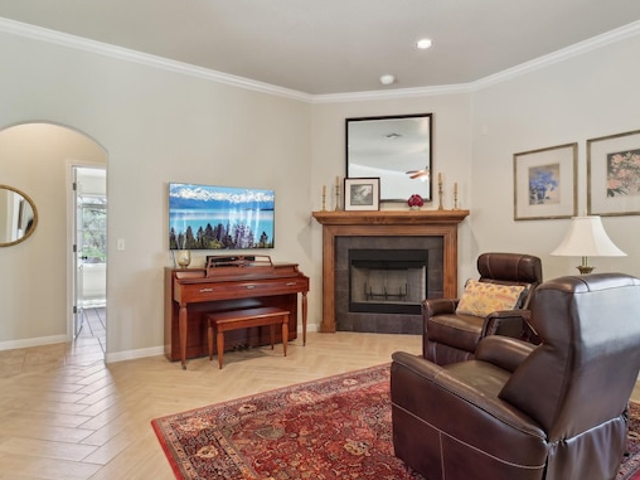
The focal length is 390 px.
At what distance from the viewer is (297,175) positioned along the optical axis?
4726 millimetres

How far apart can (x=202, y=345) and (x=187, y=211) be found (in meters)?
1.33

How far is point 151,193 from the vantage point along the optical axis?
378 centimetres

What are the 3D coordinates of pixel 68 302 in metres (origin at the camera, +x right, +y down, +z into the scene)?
(-2.81, 0.70, 4.38)

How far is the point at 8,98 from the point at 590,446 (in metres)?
4.38

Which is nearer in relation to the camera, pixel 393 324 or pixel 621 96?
pixel 621 96

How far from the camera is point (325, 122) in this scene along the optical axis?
485 cm

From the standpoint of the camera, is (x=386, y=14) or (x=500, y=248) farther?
(x=500, y=248)

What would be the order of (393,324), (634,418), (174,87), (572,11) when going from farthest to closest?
(393,324)
(174,87)
(572,11)
(634,418)

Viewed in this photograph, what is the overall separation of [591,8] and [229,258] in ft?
12.1

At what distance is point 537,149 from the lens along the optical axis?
13.0ft

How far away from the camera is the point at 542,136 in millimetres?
3911

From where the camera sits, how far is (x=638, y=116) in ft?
10.6

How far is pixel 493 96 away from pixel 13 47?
4.58 metres

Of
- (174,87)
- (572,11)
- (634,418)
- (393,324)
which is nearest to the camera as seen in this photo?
(634,418)

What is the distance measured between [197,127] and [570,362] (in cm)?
375

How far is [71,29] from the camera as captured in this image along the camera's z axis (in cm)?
325

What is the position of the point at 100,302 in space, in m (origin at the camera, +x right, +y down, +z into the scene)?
(-3.80, 1.09, 6.78)

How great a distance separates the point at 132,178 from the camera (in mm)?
3683

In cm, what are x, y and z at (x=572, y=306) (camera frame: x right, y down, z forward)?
(85, 22, 133)

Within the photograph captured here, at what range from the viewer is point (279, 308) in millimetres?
4188

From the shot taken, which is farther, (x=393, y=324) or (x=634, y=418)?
(x=393, y=324)

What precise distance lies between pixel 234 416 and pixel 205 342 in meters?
1.41
